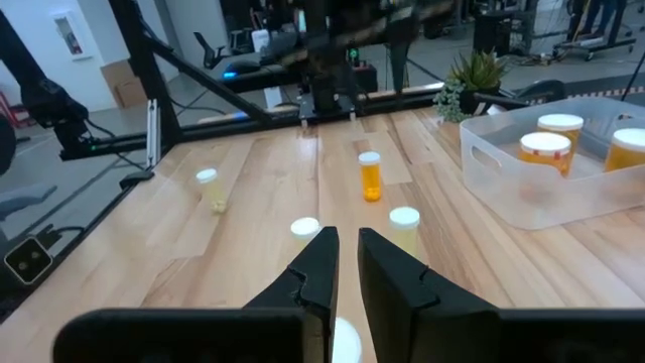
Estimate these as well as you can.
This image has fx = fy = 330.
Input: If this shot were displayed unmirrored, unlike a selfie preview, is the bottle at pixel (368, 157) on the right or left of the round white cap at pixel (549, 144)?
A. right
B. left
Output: B.
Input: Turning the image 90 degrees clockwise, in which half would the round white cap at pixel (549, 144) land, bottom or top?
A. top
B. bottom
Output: B.
